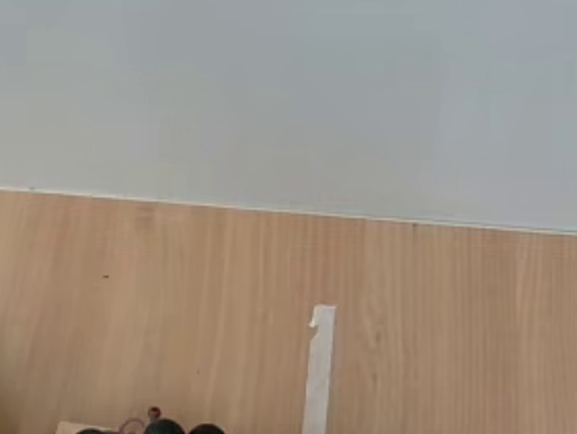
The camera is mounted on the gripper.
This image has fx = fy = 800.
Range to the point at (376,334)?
Approximately 450 millimetres.

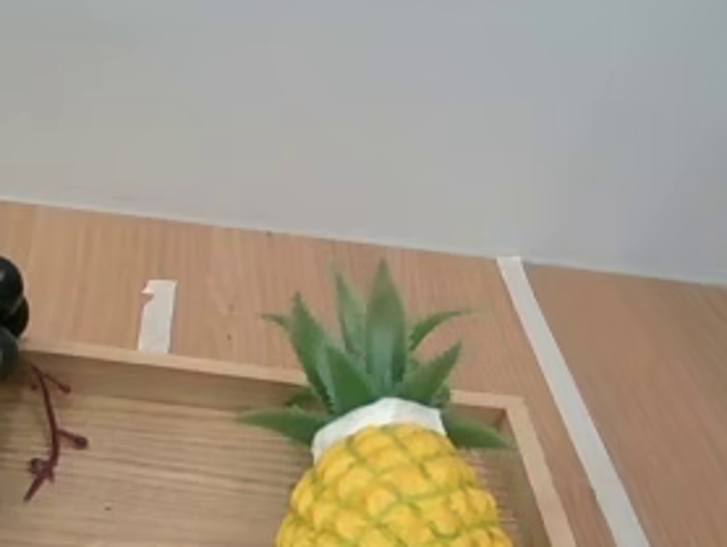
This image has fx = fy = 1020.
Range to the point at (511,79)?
Approximately 474 millimetres.

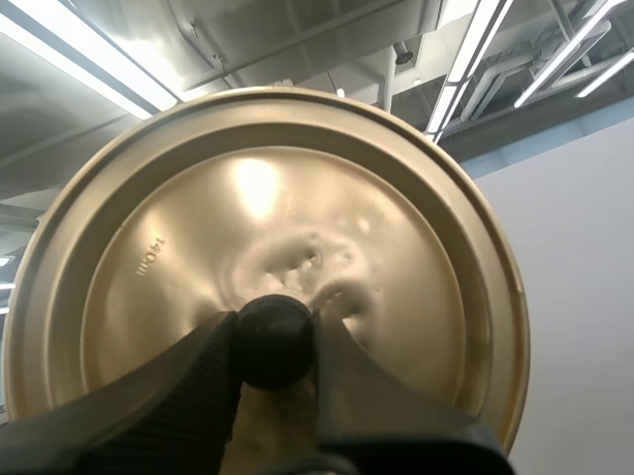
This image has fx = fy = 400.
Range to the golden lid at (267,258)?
Approximately 144 millimetres.

